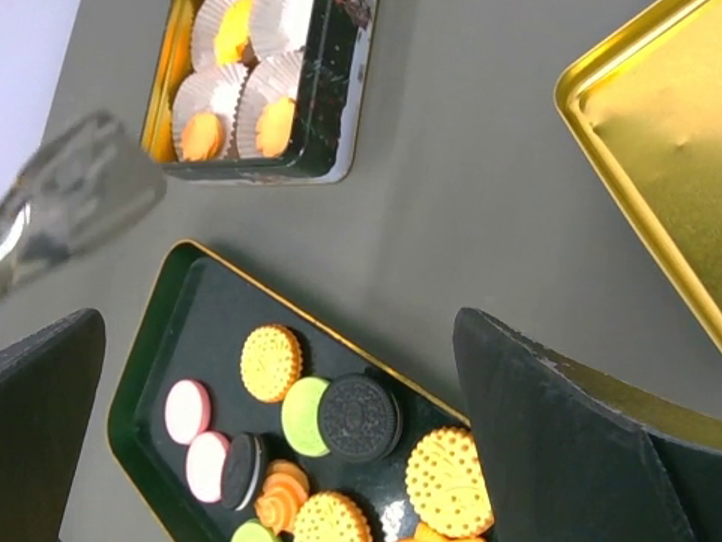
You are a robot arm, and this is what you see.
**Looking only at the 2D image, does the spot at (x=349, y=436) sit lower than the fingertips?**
yes

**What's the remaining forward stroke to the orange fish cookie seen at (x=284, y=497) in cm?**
2.4 cm

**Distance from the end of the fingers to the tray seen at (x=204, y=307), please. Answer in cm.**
30.7 cm

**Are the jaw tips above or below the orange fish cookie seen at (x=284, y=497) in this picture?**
above

